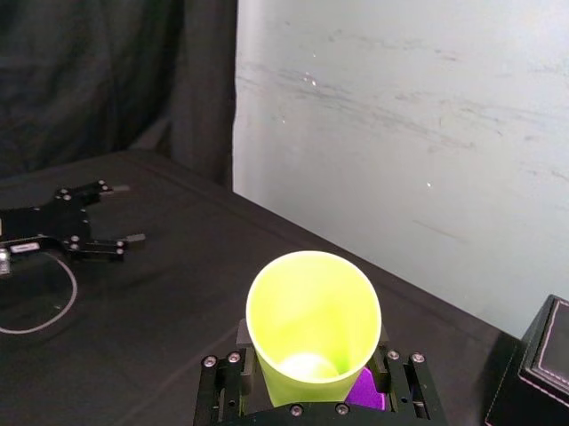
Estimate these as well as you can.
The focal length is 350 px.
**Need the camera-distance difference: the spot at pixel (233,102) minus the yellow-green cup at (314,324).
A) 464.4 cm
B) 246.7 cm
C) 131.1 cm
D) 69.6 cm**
D) 69.6 cm

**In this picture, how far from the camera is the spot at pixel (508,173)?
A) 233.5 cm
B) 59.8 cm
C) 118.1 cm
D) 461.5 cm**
B) 59.8 cm

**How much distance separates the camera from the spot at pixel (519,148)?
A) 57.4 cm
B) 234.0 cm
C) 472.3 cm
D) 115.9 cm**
A) 57.4 cm

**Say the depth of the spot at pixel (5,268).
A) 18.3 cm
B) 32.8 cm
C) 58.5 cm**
B) 32.8 cm

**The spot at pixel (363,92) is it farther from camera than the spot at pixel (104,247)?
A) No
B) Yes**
B) Yes

